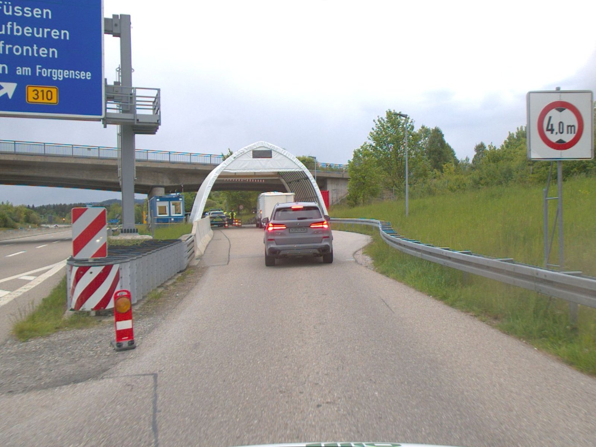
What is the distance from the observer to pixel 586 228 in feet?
39.5

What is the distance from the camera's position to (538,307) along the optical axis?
762cm

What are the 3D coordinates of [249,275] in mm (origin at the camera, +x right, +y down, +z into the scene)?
(-1267, 1288, 15778)

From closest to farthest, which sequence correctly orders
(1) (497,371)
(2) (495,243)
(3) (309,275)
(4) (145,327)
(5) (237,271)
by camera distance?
(1) (497,371) < (4) (145,327) < (2) (495,243) < (3) (309,275) < (5) (237,271)

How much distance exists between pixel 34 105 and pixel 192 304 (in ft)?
46.2

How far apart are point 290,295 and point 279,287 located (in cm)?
134

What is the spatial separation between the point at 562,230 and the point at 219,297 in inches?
283

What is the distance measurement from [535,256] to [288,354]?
252 inches

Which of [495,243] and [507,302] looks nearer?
[507,302]

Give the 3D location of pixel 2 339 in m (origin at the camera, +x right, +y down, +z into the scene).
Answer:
(-4.12, 1.55, 8.59)

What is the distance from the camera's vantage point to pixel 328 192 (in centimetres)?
7953

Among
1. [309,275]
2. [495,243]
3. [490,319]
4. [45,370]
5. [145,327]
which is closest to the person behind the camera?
[45,370]

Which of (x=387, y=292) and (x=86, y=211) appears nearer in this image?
(x=86, y=211)

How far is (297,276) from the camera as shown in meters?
14.8

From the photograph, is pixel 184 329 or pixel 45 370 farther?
pixel 184 329

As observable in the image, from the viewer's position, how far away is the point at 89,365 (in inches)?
285

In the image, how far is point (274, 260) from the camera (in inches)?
665

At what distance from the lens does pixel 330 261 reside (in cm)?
1694

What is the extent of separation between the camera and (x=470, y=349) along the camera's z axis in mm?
6579

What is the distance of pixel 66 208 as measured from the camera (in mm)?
9401

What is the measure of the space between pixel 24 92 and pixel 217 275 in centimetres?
1077

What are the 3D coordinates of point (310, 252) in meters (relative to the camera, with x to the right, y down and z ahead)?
(0.33, 0.76, 16.32)

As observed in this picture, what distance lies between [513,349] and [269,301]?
5345mm
